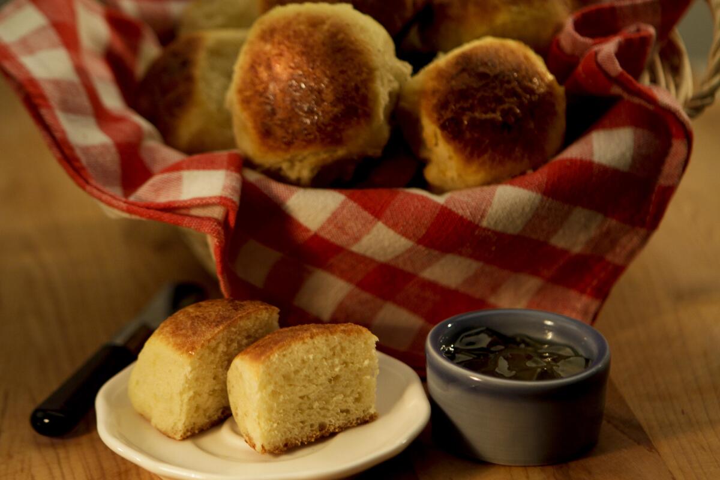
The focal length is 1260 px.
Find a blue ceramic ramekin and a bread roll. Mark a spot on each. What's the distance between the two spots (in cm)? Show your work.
Blue ceramic ramekin: pixel (517, 402), depth ≈ 45.2 cm
Bread roll: pixel (314, 90), depth ≈ 51.4 cm
Difference in the image plane ≈ 14.2 cm
Depth difference = 51.4 - 45.2 = 6.2 cm
Straight-line distance = sqrt(difference in the image plane^2 + depth difference^2) = sqrt(14.2^2 + 6.2^2) = 15.5 cm
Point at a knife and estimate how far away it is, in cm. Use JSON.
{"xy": [109, 361], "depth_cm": 53.5}
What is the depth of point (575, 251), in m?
0.531
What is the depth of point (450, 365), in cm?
46.3
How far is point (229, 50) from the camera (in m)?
0.590
